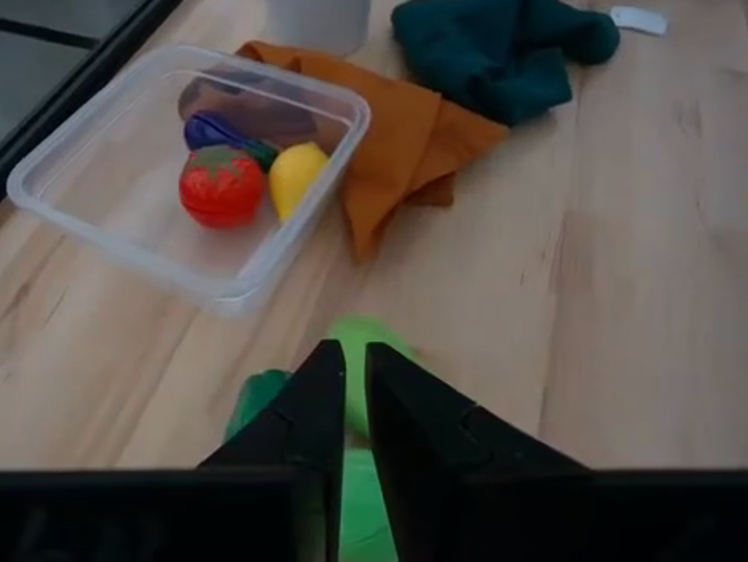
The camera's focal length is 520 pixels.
the red toy tomato forward offset from the gripper tips along the approach axis ... 226 mm
in-plane offset from the gripper axis to the red toy tomato ... left 65 mm; up 7 mm
tool tip to the orange cloth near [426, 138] along axis ... 248 mm
jaw alignment to the orange cloth ... right 65 mm; up 28 mm
